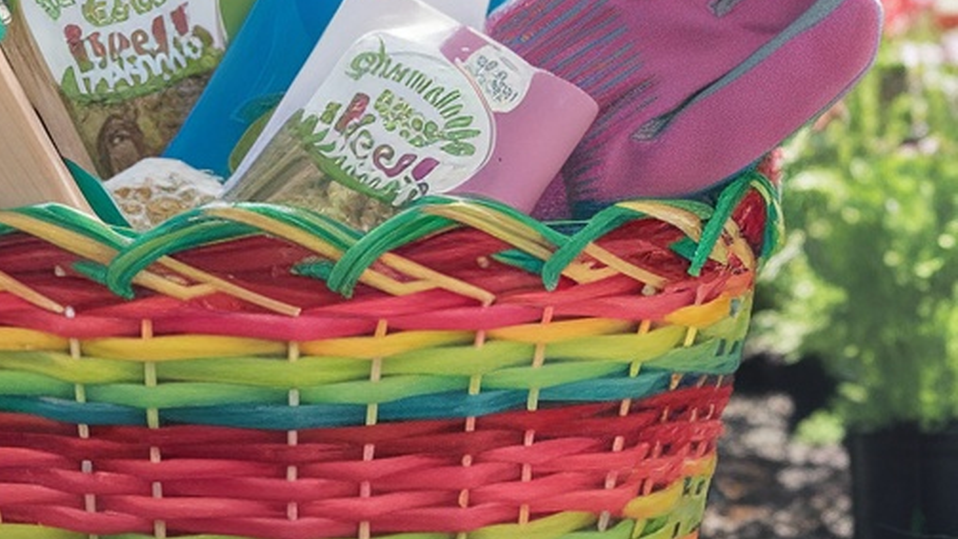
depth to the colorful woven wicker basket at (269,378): 134.5 centimetres
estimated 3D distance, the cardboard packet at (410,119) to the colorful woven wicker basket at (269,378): 11.6 centimetres
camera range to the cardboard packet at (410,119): 139.7 centimetres
